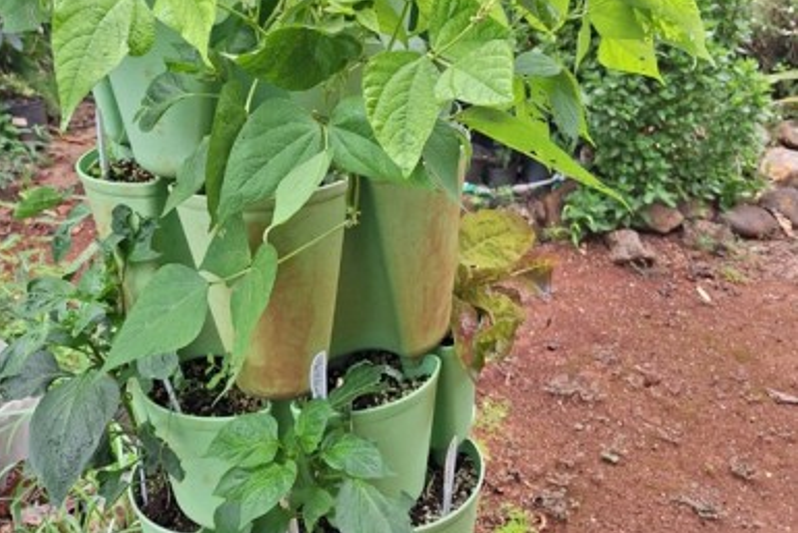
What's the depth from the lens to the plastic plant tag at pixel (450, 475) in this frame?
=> Its depth is about 131.3 centimetres.
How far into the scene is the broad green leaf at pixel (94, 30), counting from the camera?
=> Around 82.3 centimetres.
